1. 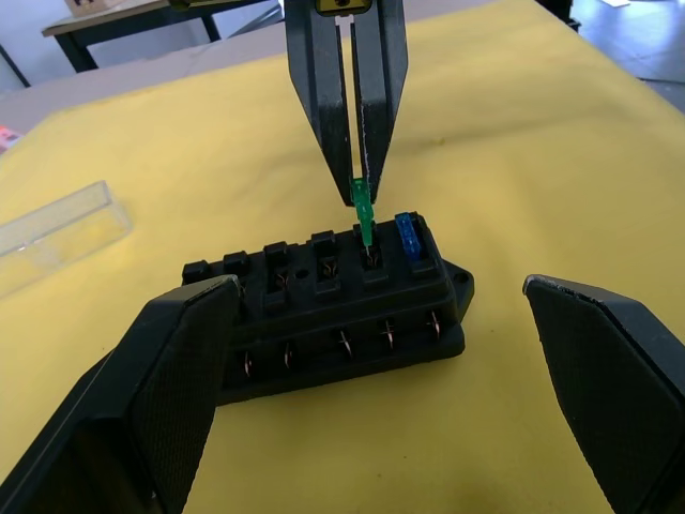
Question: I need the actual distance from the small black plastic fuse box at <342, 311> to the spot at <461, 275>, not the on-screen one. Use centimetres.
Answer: 4.9 cm

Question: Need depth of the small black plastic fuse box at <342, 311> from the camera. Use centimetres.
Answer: 12.9 cm

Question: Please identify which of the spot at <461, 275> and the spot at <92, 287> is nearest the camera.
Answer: the spot at <461, 275>

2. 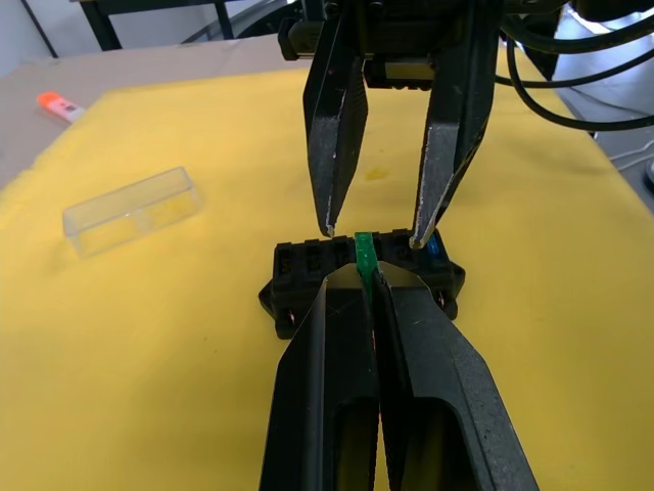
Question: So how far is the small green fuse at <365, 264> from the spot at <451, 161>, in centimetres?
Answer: 3.7 cm

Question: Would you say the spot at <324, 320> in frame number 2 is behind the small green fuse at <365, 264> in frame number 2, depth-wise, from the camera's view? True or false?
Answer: false

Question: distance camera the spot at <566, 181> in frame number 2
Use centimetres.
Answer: 26.9 cm

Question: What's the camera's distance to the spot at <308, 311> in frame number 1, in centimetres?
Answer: 13.0 cm

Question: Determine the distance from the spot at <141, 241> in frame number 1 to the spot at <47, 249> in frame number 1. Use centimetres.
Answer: 4.8 cm

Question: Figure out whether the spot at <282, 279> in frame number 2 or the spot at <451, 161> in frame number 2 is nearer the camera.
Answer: the spot at <451, 161> in frame number 2

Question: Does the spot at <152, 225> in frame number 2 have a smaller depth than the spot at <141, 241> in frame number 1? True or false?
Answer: false

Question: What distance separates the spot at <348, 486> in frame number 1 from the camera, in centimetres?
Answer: 11.5 cm

